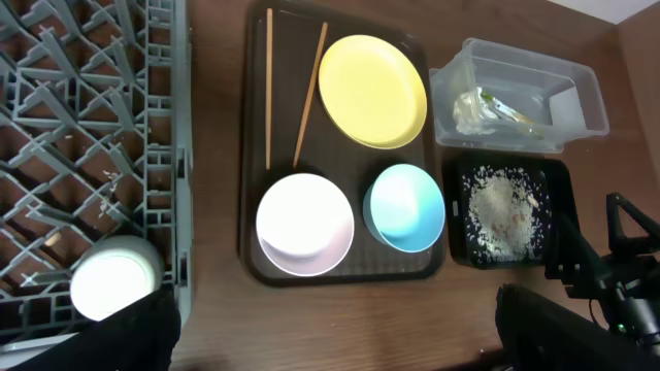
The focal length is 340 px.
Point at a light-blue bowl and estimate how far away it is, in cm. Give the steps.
Pixel: (404, 202)
Endpoints: (388, 244), (424, 171)
Span in pixels = sqrt((424 - 388)**2 + (244 - 171)**2) = 81 px
True span ~ 11.5 cm
Depth = focal length * true span / span in pixels = 340 * 11.5 / 81 = 48.3 cm
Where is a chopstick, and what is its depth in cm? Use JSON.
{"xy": [324, 29], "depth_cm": 51.0}
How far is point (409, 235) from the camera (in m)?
0.48
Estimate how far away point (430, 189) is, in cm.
48.0
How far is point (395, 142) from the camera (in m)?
0.51
